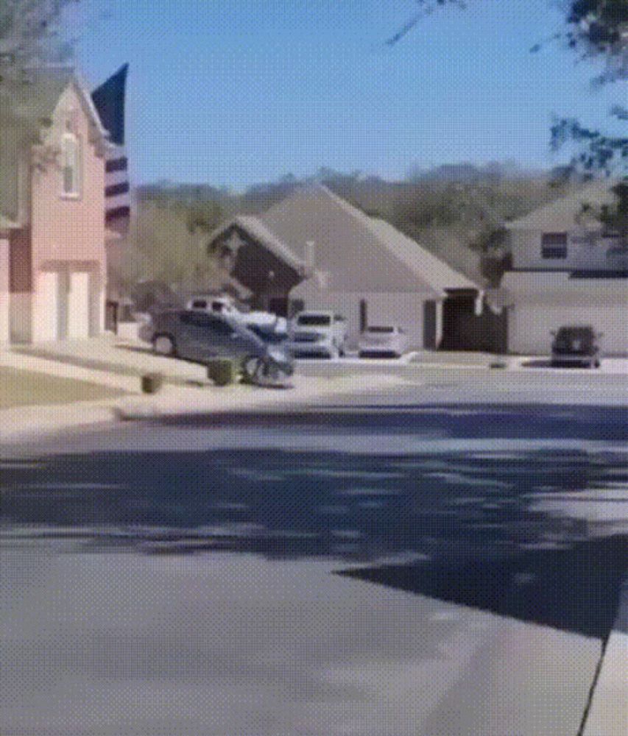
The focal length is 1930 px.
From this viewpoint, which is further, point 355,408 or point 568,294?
point 568,294

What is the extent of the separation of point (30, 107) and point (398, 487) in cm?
1453

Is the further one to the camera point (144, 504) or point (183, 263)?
point (183, 263)

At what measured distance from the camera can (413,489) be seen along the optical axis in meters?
21.7

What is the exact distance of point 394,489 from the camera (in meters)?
21.7

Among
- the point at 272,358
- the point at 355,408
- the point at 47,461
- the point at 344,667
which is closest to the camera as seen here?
the point at 344,667

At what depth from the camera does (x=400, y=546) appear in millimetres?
16219

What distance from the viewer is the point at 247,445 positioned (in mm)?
28422

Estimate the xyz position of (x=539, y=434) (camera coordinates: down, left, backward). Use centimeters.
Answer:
(111, -375, -3216)

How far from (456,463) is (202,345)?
89.9ft

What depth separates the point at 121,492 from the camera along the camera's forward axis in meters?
20.7

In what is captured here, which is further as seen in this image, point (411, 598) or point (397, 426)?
point (397, 426)

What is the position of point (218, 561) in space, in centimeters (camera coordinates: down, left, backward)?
(150, 74, -1502)

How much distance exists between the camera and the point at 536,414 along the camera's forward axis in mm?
38844

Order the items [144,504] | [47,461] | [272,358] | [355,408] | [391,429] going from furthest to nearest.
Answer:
[272,358], [355,408], [391,429], [47,461], [144,504]

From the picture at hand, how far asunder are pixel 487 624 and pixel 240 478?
1086 cm

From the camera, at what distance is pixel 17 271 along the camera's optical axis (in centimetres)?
4772

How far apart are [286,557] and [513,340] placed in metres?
59.2

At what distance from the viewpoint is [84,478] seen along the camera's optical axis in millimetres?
22344

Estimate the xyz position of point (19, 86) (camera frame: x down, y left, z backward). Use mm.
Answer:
(-4529, 4736, -31047)

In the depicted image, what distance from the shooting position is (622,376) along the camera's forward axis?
58750 mm

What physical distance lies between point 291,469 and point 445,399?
68.1 feet

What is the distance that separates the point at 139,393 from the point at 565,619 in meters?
28.9
